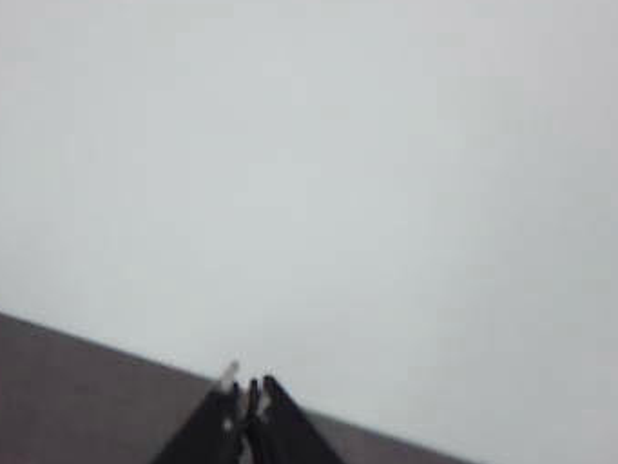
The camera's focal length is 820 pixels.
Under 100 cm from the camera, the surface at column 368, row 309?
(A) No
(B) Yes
(B) Yes
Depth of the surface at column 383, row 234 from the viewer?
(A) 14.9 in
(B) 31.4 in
(B) 31.4 in
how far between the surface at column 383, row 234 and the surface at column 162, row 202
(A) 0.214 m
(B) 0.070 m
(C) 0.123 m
(A) 0.214 m
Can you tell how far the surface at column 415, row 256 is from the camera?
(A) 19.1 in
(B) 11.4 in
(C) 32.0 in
(C) 32.0 in
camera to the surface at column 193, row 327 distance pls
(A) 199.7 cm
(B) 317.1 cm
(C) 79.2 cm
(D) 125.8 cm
(C) 79.2 cm
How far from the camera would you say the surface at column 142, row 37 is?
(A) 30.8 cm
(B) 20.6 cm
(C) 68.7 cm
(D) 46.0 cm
(C) 68.7 cm
